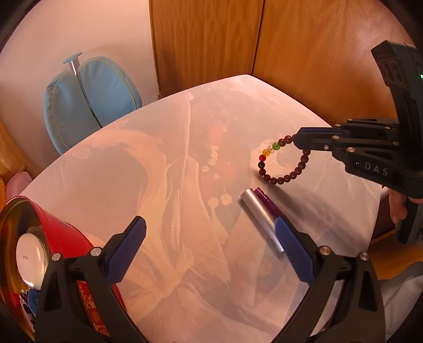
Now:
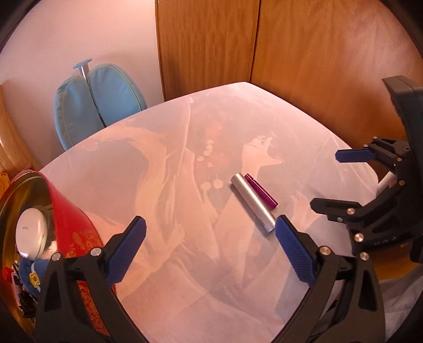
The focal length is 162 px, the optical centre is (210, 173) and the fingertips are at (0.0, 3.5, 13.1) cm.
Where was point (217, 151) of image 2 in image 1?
[223, 159]
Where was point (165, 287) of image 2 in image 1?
[177, 311]
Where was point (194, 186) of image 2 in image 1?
[200, 202]
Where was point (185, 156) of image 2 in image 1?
[188, 165]
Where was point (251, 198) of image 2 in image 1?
[262, 216]
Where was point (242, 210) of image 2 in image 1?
[253, 229]
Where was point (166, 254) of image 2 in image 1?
[176, 279]
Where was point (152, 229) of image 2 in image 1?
[159, 253]
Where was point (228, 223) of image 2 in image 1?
[238, 244]
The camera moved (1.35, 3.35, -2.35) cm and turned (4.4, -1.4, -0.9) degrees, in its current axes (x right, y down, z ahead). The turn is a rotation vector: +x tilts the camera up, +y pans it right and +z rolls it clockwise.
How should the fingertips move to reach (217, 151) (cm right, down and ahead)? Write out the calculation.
Same point in image 1: (223, 159)
Lens distortion: small
Corrected for the turn = (223, 159) rotated by (-4.4, 1.4, 0.9) degrees = (227, 172)
Parallax in y = 172 - 151 = 21 px
Pixels from centre = 172 - 173 = -1 px
Depth = (focal length × move down - pixels from centre × move ahead) / parallax = (162 × 3.35 - (-1) × (-2.35)) / 21 = (542.7 - 2.35) / 21 = 540.35 / 21 = 25.7 cm
Right of the camera = (x - centre x) × depth / focal length = (217 - 210) × 25.7 / 162 = 1.1 cm
Down from the camera = (y - centre y) × depth / focal length = (151 - 173) × 25.7 / 162 = -3.5 cm
Offset = (right, down, depth) - fingertips = (1.1, -3.5, 25.7) - (0.0, 3.5, 13.1) = (1.1, -7.0, 12.6) cm
If I closed now, would that point be between the fingertips? no
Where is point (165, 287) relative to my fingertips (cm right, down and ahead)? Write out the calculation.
Same point in image 1: (177, 311)
Lens distortion: too large to triangulate
Depth ≈ 13.3 cm
Right of the camera ≈ -4.7 cm
Down from the camera ≈ 12.0 cm
Offset = (right, down, depth) - fingertips = (-4.7, 12.0, 13.3) - (0.0, 3.5, 13.1) = (-4.7, 8.5, 0.2) cm
If I closed now, would that point be between the fingertips? no
